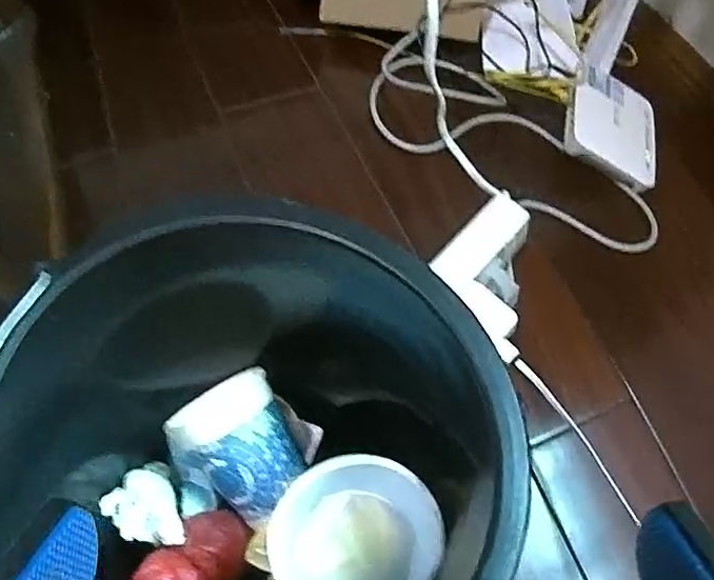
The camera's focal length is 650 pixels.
How far is the point at column 174, row 527 to the point at column 19, row 563? I need it in meters. Leave out the unit.
0.303
Check which of the point at column 479, row 404 and the point at column 658, row 178 is farther from the camera.
point at column 658, row 178
Depth order question: does the point at column 19, row 563 come after the point at column 663, row 337 going away from the camera?
no
What is the distance between the camera and the point at column 396, row 26? I need it in meters. Leave out the unit.
0.750
Say which is nearer to the lens: the point at column 705, row 512 or the point at column 174, row 527.
point at column 174, row 527
Distance, the point at column 705, row 512 to the point at column 479, row 404? I need it in meters. Leave out the unit.
0.364
